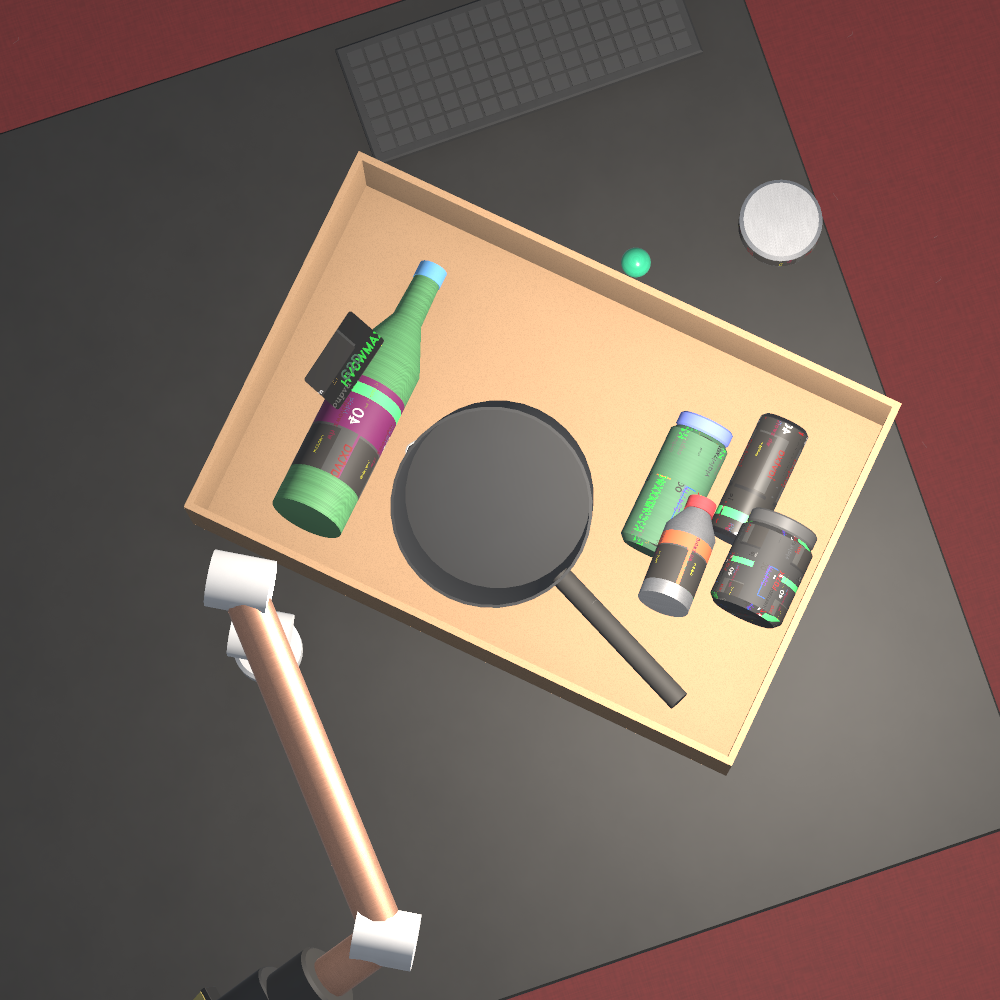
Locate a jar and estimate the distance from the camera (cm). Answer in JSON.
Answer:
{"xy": [676, 478], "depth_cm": 428.6}

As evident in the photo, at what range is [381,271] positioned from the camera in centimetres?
438.3

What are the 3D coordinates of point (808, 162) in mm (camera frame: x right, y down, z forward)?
(378, -413, 5221)

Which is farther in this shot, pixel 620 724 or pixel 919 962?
pixel 919 962

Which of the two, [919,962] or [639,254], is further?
[919,962]

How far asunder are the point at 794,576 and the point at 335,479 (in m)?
0.466

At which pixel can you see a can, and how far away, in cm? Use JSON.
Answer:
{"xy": [780, 222], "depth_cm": 435.5}

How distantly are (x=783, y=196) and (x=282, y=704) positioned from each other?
2.806 ft

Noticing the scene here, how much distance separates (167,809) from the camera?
4.307 metres

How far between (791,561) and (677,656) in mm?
176

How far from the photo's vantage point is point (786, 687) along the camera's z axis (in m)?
4.321

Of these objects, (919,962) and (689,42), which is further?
(919,962)

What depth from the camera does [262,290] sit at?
438.4cm

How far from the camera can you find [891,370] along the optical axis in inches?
204.05

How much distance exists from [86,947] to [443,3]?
3.409ft

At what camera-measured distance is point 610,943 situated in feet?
14.058

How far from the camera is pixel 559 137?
4.405 metres

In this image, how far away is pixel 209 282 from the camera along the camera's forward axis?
4386mm

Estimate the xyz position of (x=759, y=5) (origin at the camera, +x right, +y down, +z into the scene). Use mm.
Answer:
(320, -609, 5250)
